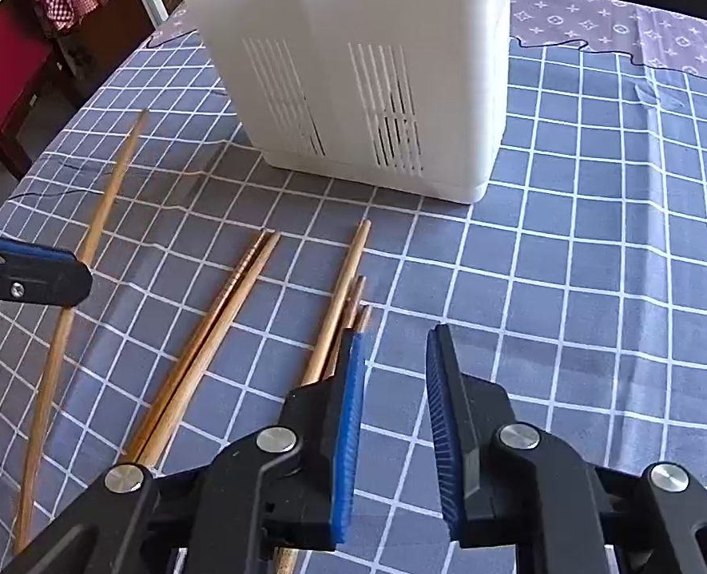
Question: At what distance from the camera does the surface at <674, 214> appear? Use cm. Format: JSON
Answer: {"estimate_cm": 21.3}

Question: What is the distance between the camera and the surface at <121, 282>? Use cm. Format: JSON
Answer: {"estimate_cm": 26.4}

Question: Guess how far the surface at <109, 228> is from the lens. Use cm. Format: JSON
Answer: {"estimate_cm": 28.9}

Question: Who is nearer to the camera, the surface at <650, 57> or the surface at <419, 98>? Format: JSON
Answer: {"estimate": "surface at <419, 98>"}

